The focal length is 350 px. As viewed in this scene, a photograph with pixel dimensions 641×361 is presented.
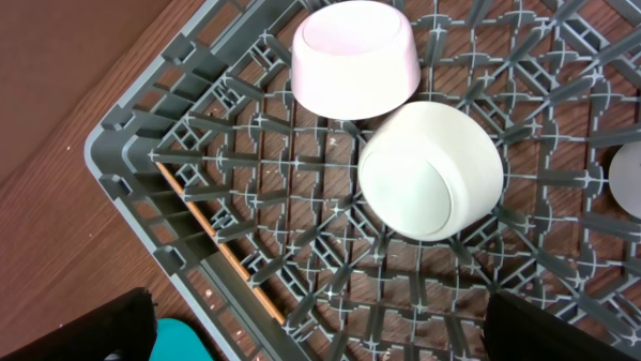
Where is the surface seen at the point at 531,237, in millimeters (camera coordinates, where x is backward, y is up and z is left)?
(-334, -55, -203)

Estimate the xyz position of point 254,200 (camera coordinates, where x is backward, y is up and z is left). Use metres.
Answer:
(-0.371, -0.022, 0.071)

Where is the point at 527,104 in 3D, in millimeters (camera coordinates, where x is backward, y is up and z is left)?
(-337, 74, -201)

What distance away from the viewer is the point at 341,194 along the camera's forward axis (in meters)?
0.388

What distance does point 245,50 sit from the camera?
1.288 ft

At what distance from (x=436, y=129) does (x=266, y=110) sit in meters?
0.214

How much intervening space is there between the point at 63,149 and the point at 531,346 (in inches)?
22.77

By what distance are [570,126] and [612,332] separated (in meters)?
0.186

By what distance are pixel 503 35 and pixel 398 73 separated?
0.152 metres

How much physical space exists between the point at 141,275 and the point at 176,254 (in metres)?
0.148

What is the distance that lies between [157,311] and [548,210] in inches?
18.34

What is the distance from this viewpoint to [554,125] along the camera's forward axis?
0.313 m

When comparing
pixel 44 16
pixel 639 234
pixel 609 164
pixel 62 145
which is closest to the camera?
pixel 639 234

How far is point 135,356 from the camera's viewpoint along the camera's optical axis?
0.085 m

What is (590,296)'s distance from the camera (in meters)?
0.325

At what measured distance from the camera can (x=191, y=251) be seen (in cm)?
36.4

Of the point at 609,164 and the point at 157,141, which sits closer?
the point at 609,164

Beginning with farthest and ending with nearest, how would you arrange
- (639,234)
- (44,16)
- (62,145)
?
1. (62,145)
2. (44,16)
3. (639,234)

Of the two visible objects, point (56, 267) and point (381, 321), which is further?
point (56, 267)

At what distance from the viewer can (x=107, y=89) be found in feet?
1.508

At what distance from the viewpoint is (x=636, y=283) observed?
0.313m

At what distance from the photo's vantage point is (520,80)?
33.8 centimetres

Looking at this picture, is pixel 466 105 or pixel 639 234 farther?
pixel 466 105
